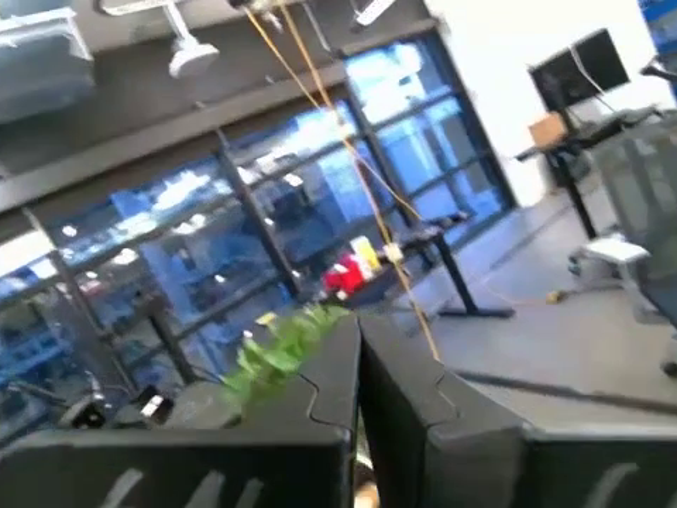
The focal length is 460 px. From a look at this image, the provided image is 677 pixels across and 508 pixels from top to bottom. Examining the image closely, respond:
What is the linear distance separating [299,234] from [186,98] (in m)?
1.552

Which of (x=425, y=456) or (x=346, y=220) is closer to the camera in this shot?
(x=425, y=456)

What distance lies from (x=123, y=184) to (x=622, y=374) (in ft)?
11.925

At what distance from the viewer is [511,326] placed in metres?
3.359

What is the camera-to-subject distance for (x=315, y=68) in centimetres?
457.4

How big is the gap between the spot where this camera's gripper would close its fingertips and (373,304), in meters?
4.080

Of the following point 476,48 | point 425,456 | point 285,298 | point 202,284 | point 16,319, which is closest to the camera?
point 425,456

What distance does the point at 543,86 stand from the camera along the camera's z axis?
322.9 cm

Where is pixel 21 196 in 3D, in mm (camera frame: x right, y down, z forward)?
(-2266, -410, 3164)

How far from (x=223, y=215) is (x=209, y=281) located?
60.0 centimetres

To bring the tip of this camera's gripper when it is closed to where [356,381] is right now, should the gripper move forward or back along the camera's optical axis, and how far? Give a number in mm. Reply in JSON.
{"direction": "back", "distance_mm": 35}

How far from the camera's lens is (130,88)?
3.627 metres

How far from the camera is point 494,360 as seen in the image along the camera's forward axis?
9.979 ft

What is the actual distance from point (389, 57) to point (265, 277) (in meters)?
2.850

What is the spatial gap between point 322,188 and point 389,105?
1.321 m

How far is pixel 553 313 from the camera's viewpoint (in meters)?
3.240

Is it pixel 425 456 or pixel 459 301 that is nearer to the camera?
pixel 425 456

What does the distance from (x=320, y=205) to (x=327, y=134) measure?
0.743m

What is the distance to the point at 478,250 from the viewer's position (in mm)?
5226

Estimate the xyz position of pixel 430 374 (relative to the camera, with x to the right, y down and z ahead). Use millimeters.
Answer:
(15, 20, 76)

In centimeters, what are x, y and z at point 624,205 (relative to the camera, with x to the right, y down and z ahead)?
(113.6, -19.4, 186.9)

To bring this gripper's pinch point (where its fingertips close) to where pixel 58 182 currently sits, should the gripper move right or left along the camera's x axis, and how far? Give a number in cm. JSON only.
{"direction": "left", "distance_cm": 207.9}

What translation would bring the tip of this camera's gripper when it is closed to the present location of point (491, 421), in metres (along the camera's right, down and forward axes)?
(0.015, 0.003, -0.048)

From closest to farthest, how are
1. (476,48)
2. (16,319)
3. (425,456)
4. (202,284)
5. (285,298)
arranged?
(425,456), (16,319), (202,284), (285,298), (476,48)

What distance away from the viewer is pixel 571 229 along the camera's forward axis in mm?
4579

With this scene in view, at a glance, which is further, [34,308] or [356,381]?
[34,308]

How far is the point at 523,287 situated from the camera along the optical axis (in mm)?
3819
